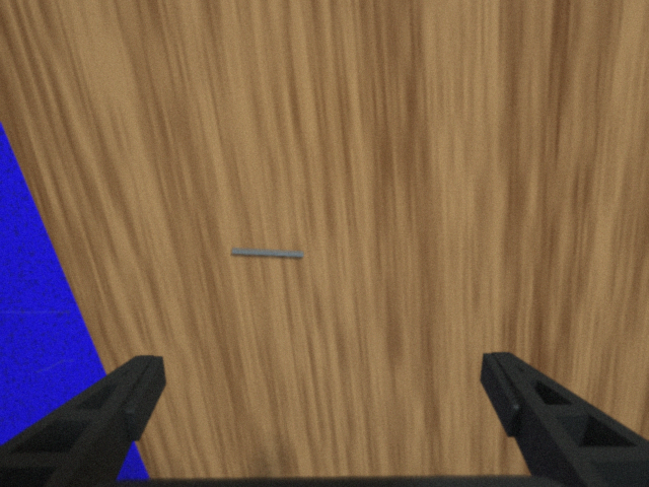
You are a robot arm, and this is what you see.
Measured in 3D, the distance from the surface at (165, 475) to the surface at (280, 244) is 19.4 centimetres.
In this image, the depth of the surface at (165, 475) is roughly 36.1 centimetres.
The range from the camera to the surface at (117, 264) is 30.3 centimetres.
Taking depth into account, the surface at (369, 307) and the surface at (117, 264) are 15.3 centimetres apart.
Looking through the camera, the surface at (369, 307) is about 31.7 centimetres away.
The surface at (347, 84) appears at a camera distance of 26.9 centimetres.
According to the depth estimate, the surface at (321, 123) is 27.6 centimetres from the camera.
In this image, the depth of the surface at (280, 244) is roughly 30.0 centimetres.
